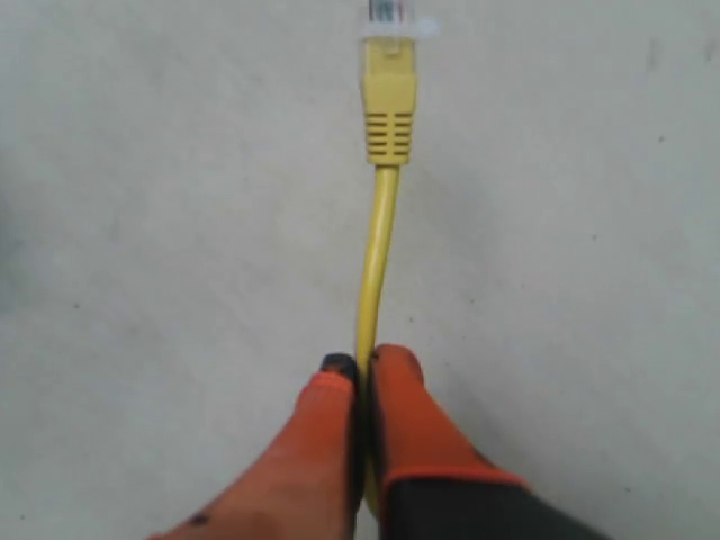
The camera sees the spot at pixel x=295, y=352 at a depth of 0.19 m.
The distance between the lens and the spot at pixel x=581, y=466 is 0.22 m.
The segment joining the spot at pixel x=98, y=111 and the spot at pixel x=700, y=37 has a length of 0.22 m.
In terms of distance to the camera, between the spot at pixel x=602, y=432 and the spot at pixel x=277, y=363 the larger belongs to the spot at pixel x=602, y=432.
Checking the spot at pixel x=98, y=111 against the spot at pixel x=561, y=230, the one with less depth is the spot at pixel x=98, y=111.
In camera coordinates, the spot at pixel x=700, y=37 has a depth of 0.21 m.
